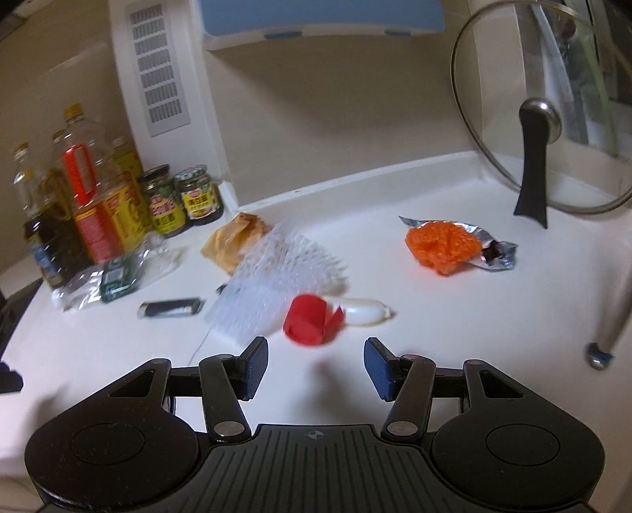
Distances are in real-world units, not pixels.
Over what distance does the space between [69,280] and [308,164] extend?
0.422 meters

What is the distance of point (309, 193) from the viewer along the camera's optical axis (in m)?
0.376

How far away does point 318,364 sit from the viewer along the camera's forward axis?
0.709ft

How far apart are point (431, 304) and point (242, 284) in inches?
6.97

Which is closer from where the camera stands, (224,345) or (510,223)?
(224,345)

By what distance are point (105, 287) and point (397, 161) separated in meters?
0.474

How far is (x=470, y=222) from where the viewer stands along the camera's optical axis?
35.6 centimetres

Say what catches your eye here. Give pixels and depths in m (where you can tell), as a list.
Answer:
- metal rod (610,327)
- foil wrapper (503,255): 0.253 m
- red cap (311,320): 0.222 m

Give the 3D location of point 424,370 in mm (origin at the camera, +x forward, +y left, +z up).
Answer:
(84, -35, -30)

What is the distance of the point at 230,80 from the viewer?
280mm

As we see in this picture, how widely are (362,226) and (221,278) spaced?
19.5cm

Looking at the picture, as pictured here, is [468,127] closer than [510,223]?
No

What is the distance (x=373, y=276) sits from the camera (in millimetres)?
296

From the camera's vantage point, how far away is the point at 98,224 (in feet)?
1.215

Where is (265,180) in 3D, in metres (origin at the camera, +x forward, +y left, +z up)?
(0.359, 0.061, 0.119)

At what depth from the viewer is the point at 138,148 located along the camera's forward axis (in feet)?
1.480

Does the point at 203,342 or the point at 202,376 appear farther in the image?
the point at 203,342

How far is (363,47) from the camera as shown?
30.9 centimetres
